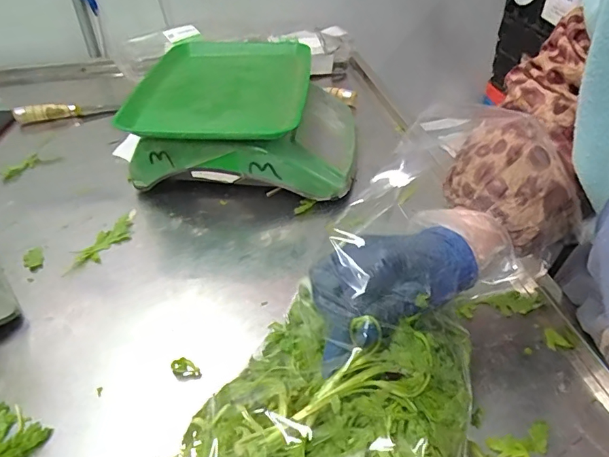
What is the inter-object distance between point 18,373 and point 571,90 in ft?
1.72

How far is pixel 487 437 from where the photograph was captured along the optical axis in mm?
355

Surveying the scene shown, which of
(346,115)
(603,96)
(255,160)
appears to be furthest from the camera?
(346,115)

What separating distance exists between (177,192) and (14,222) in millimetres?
194

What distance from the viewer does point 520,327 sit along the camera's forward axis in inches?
17.15

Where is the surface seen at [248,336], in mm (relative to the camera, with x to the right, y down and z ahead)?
(-53, 102, 437)

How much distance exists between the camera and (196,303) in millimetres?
468

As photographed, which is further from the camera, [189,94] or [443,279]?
[189,94]

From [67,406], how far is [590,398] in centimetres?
43.6

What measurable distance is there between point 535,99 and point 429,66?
2.579 feet

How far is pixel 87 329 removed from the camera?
17.53 inches

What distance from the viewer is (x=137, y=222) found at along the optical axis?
1.885 ft

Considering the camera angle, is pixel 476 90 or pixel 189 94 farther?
pixel 476 90

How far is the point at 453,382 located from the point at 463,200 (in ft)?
0.45

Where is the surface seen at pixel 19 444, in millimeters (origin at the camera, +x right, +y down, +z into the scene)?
(-216, 164, 351)

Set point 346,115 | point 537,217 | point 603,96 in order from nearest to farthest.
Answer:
1. point 603,96
2. point 537,217
3. point 346,115

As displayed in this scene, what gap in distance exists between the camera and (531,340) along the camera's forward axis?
42.2 cm

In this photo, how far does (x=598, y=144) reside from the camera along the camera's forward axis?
294mm

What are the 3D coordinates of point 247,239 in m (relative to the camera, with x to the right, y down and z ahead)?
(-0.068, 0.012, 0.548)

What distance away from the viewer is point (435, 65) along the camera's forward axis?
1.09m

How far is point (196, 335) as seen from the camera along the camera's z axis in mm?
439

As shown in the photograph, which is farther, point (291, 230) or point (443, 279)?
point (291, 230)

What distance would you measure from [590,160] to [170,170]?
1.471 ft
